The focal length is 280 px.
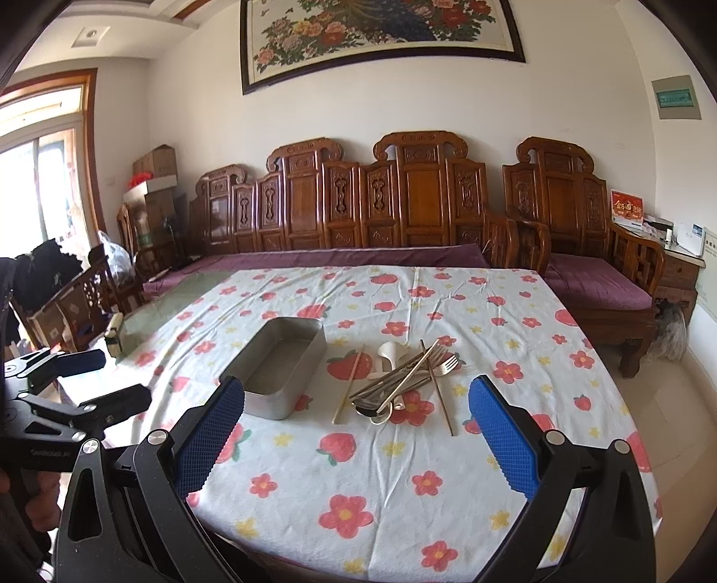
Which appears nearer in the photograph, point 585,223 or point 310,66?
point 585,223

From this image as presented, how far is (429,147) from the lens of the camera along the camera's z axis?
4.238 feet

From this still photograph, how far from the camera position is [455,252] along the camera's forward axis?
1.265 metres

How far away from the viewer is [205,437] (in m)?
0.077

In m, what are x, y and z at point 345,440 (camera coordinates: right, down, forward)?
(-0.015, 0.183, 0.336)

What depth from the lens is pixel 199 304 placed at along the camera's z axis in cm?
79.0

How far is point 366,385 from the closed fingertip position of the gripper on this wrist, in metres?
0.314

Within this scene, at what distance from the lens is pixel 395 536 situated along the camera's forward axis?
0.681ft

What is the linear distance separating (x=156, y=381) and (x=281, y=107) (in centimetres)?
171.5

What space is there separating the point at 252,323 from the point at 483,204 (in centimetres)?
126.3

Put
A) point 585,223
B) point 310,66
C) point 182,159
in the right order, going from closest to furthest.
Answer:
point 585,223 → point 310,66 → point 182,159

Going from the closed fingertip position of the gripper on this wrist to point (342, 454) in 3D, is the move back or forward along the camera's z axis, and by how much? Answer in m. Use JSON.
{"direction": "forward", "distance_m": 0.185}

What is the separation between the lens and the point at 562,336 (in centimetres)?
45.8

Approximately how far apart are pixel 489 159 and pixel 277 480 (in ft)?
5.336

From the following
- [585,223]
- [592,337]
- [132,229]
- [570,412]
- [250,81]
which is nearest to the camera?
[570,412]

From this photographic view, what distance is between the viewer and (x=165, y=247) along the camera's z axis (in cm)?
164.7

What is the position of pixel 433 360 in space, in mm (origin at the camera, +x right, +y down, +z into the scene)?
(132, 99, 456)

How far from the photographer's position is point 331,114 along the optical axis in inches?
53.95

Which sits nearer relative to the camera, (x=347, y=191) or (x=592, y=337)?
(x=592, y=337)

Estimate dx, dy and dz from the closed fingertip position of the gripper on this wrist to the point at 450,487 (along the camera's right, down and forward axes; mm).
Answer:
(106, 175, 122)

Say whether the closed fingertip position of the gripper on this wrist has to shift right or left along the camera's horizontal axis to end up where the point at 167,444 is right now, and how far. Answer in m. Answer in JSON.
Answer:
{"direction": "left", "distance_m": 0.060}

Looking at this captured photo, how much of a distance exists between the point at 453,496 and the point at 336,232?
1478 mm

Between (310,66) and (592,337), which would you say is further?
(310,66)

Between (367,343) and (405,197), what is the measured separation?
1.118 meters

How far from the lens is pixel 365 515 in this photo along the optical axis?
23.5cm

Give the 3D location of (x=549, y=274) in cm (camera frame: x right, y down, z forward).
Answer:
(75.9, -11.2, 89.3)

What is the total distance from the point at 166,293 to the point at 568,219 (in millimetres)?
2011
